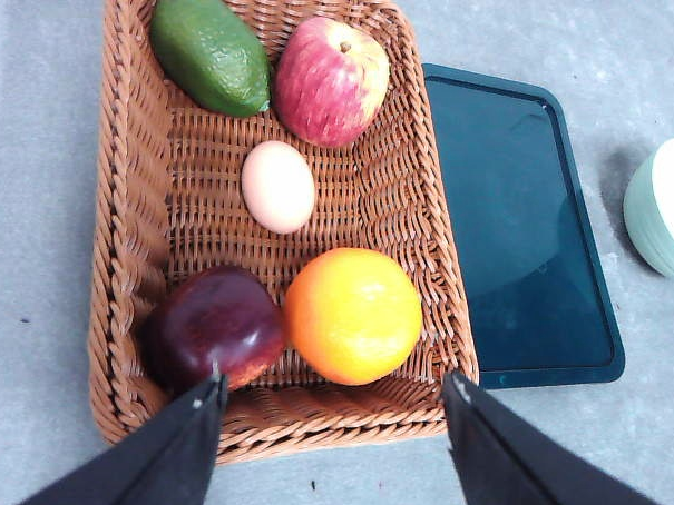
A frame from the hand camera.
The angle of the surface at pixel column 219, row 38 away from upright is 71 deg.
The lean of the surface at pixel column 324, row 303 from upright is 57 deg.
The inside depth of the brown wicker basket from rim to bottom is 55 mm.
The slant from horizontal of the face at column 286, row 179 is 8 deg.
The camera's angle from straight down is 30 deg.
